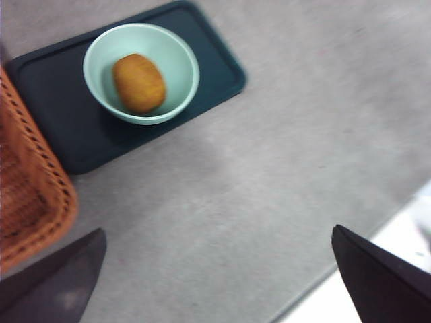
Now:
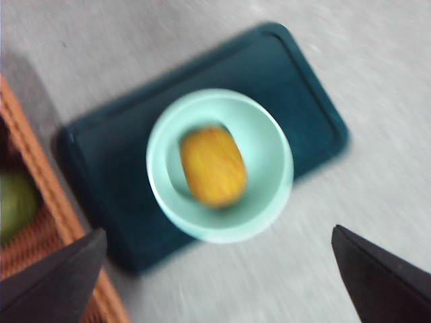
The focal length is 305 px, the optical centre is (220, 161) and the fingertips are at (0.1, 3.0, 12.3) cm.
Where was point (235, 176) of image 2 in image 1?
[156, 86]
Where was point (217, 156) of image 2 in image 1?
[142, 70]
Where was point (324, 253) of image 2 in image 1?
[231, 157]
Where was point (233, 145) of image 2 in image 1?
[155, 66]
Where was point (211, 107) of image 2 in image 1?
[137, 40]
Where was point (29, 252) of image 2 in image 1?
out of view
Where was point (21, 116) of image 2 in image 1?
out of view
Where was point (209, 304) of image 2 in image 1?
[139, 195]
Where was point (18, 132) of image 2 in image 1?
out of view
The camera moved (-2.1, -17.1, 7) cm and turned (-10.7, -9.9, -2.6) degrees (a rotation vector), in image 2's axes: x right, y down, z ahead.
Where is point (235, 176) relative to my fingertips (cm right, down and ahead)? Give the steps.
Same point in image 1: (156, 86)
Lens distortion: small
Without the rotation = (156, 86) rotated by (10.7, 9.9, 2.6) degrees = (212, 22)
Shift in y = 22 - 176 = -154 px
Pixels from centre = 22 - 161 = -139 px
Depth = (focal length · move down - pixels from centre · move ahead) / shift = (305 · (-17.1) - (-139) · 7) / (-154) = (-5215.5 - (-973)) / (-154) = -4242.5 / (-154) = 27.5 cm
Right of the camera = (x - centre x) · depth / focal length = (235 - 220) · 27.5 / 305 = 1.4 cm
Down from the camera = (y - centre y) · depth / focal length = (176 - 161) · 27.5 / 305 = 1.4 cm
From the fingertips = (right, down, depth) - fingertips = (1.4, 1.4, 27.5) - (0.1, 3.0, 12.3) = (1.3, -1.6, 15.2) cm
Between the fingers? no
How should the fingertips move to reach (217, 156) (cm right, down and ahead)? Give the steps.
Same point in image 1: (142, 70)
Lens distortion: small
Without the rotation = (142, 70) rotated by (10.7, 9.9, 2.6) degrees = (198, 5)
Shift in y = 5 - 156 = -151 px
Pixels from centre = 5 - 161 = -156 px
Depth = (focal length · move down - pixels from centre · move ahead) / shift = (305 · (-17.1) - (-156) · 7) / (-151) = (-5215.5 - (-1092)) / (-151) = -4123.5 / (-151) = 27.3 cm
Right of the camera = (x - centre x) · depth / focal length = (217 - 220) · 27.3 / 305 = -0.3 cm
Down from the camera = (y - centre y) · depth / focal length = (156 - 161) · 27.3 / 305 = -0.4 cm
From the fingertips = (right, down, depth) - fingertips = (-0.3, -0.4, 27.3) - (0.1, 3.0, 12.3) = (-0.4, -3.4, 15.0) cm
Between the fingers? no
